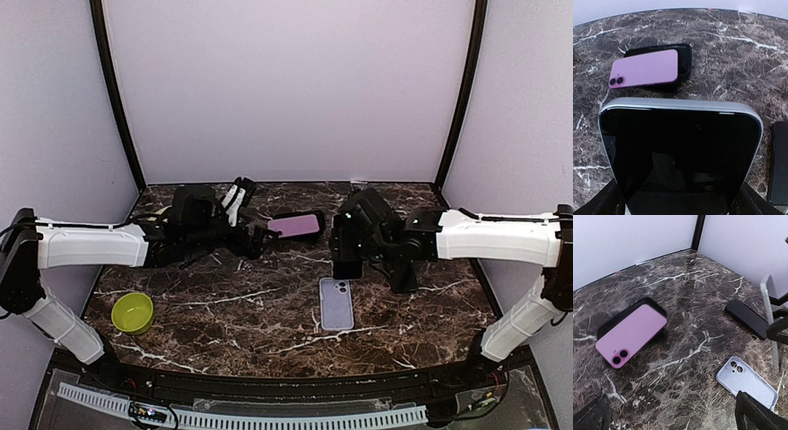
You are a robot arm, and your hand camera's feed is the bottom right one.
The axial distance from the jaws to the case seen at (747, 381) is 14.7 cm.
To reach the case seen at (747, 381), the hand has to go right.
